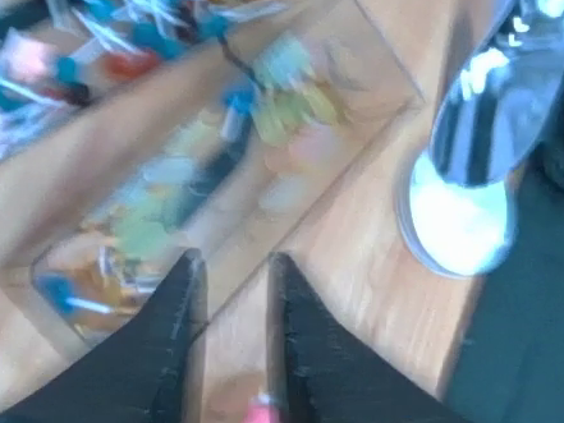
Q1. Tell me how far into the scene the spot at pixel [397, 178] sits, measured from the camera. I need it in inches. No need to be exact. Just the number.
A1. 21

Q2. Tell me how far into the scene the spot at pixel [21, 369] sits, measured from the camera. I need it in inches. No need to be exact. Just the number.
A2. 16

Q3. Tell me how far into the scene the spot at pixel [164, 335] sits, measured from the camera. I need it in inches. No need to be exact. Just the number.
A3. 4

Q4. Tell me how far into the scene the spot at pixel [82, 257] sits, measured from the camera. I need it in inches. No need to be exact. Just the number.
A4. 15

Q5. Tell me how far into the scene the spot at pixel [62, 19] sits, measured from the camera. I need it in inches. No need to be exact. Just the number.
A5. 16

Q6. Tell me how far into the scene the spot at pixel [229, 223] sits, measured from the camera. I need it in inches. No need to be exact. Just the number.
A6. 18

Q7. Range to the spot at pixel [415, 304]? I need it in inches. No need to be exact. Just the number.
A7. 21

